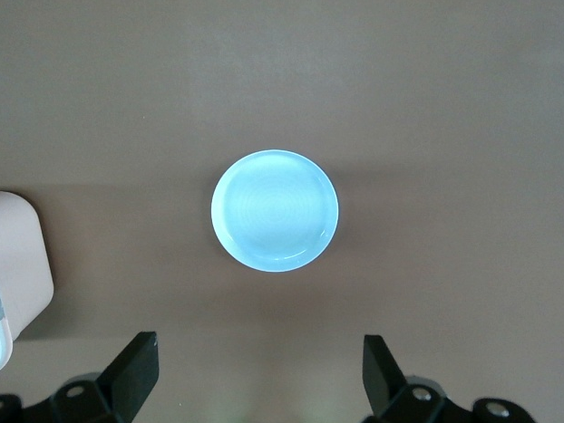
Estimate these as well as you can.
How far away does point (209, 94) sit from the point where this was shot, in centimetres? 48.5 centimetres.
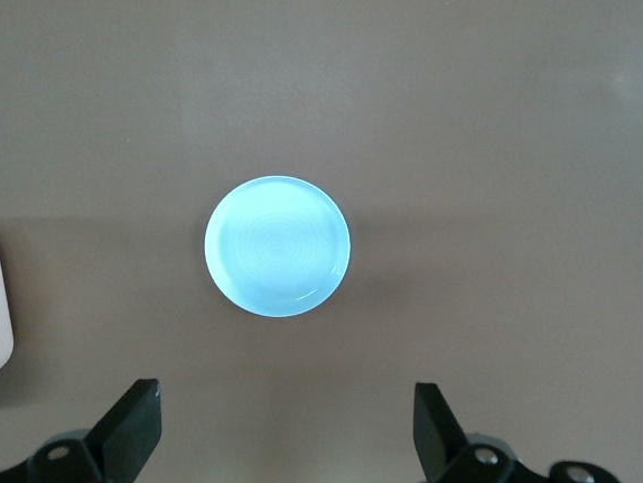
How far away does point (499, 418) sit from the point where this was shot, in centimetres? 65.0 centimetres.
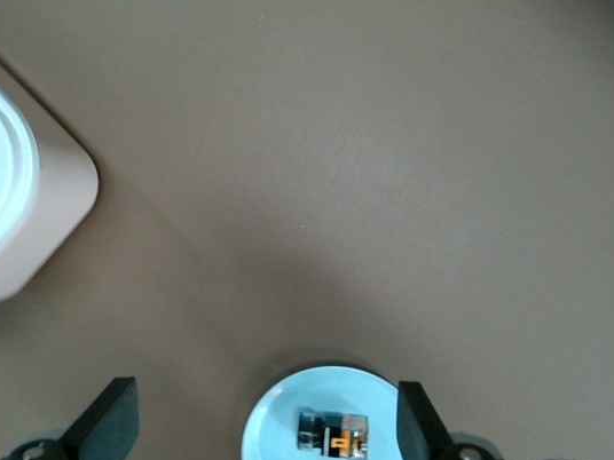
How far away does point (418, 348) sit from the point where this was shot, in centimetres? 43.7 centimetres.
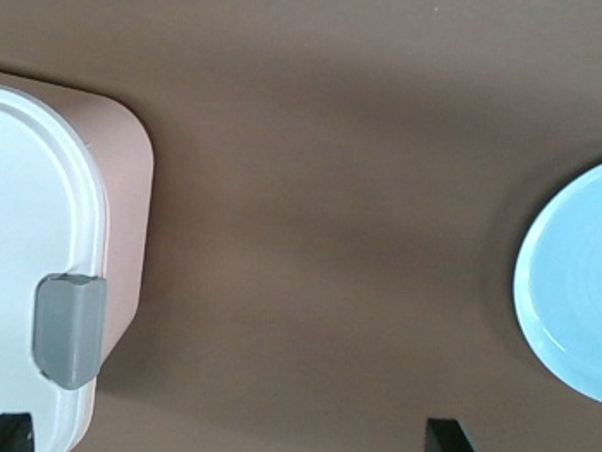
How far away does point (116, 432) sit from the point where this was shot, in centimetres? 57.8 centimetres.
